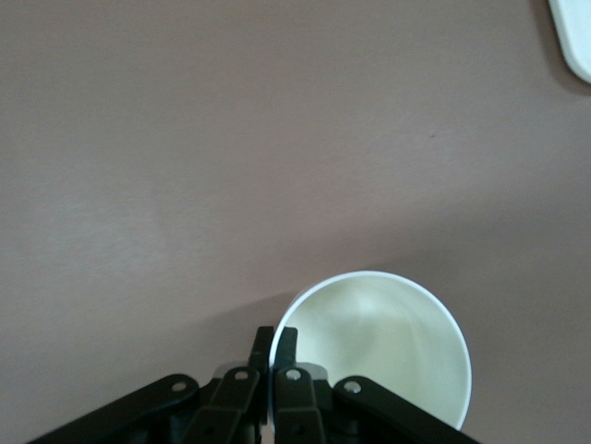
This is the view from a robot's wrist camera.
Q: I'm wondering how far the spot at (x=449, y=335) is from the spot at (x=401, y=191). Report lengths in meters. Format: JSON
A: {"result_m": 0.127}
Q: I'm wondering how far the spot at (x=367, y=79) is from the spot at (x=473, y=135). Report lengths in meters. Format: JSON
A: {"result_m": 0.088}
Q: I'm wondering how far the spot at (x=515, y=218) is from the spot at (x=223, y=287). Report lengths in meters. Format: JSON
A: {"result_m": 0.216}
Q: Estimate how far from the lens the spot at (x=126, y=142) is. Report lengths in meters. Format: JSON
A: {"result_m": 0.243}
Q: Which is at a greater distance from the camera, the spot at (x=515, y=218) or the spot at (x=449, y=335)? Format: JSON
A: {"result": "spot at (x=515, y=218)"}
